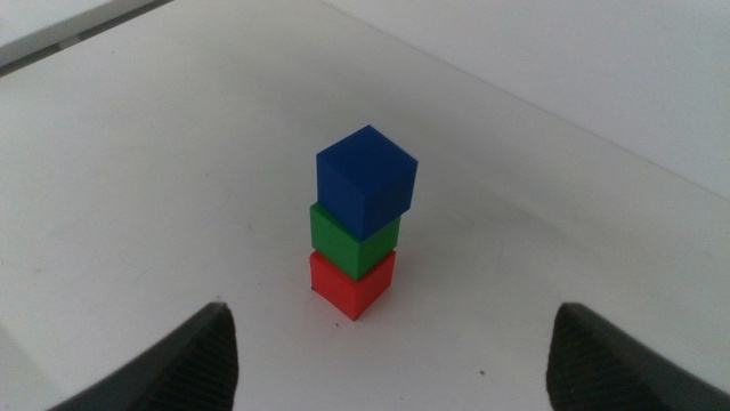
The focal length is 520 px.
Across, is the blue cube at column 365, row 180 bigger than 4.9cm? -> yes
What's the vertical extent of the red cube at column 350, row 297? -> It stands 4.9cm high.
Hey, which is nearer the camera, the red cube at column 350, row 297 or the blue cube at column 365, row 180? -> The closer one is the blue cube.
